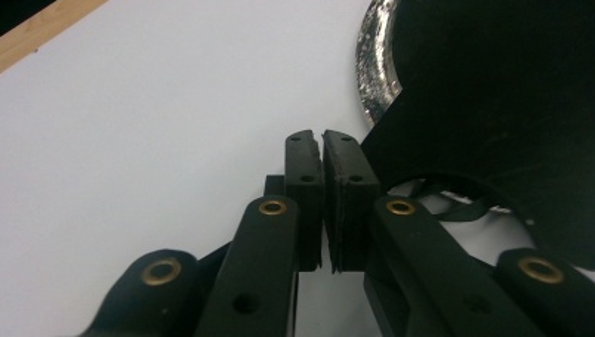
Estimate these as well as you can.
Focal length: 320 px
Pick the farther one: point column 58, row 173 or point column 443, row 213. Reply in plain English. That's point column 58, row 173.
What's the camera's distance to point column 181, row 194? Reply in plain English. 130 mm or so.
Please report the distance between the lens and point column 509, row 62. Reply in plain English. I'd say 111 mm.
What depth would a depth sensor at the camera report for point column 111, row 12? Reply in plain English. 216 mm.
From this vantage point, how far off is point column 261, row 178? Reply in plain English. The depth is 127 mm.
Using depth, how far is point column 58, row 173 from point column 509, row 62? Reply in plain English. I'd say 194 mm.
